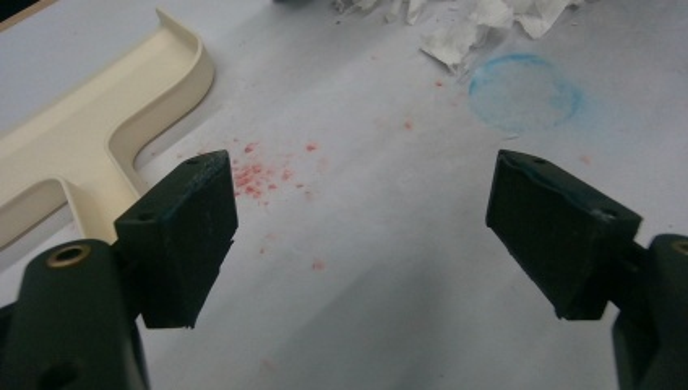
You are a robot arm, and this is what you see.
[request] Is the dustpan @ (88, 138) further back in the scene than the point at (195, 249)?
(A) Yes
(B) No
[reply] (A)
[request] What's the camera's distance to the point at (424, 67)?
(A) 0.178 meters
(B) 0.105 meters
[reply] (A)
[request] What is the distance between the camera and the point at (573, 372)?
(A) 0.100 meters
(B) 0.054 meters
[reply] (A)
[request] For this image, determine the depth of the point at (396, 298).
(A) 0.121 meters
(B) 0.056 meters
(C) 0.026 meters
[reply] (A)
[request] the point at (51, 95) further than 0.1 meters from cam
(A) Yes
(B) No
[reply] (A)
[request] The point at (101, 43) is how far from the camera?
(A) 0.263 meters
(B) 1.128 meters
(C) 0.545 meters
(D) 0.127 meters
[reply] (A)
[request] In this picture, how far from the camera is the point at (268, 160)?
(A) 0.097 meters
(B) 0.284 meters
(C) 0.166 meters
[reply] (C)
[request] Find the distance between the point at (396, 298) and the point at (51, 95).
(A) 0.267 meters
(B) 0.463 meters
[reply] (A)
